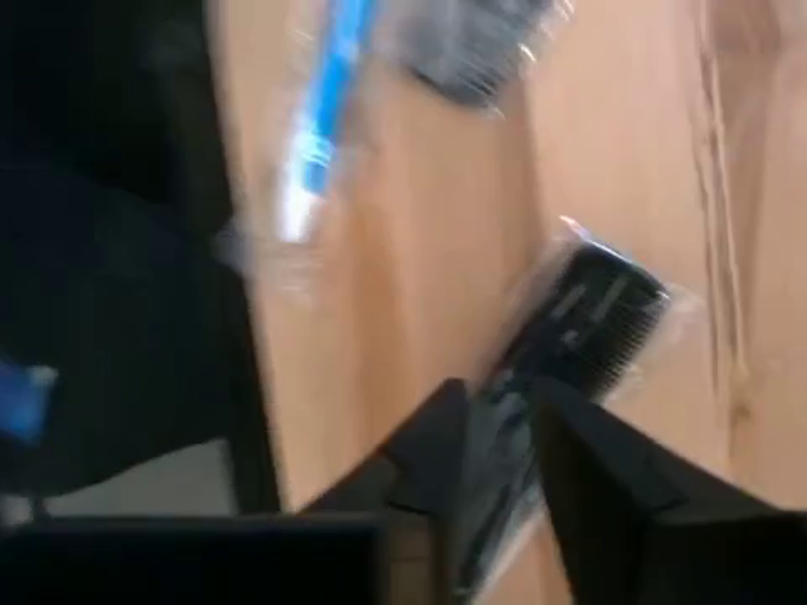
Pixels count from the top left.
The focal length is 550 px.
Prompt: Gripper needs to face the dark comb-like packet at (589,328). What's the shift across and up/down? Measure in centimetres.
Response: Right: 2.2 cm, up: 0.4 cm.

Prompt: Along the approach direction, how far is the dark comb-like packet at (589,328) past the fingertips? Measure in centimetres.
Response: Roughly 2.4 cm.

